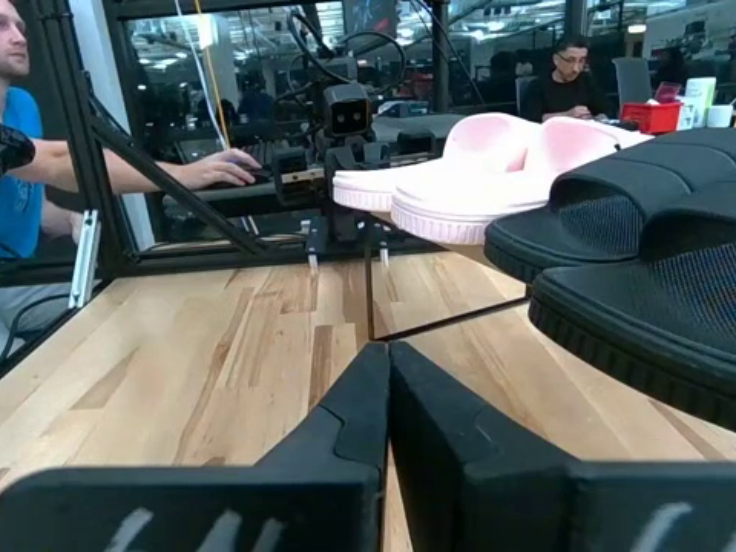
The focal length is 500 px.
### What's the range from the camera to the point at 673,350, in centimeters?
15.3 centimeters.

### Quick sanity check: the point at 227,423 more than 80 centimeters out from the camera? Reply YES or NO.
NO.

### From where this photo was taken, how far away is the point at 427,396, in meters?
0.078 meters.

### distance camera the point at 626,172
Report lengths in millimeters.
226 millimeters.

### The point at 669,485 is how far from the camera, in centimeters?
3.6 centimeters.

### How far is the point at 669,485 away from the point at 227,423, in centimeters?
39.9 centimeters.

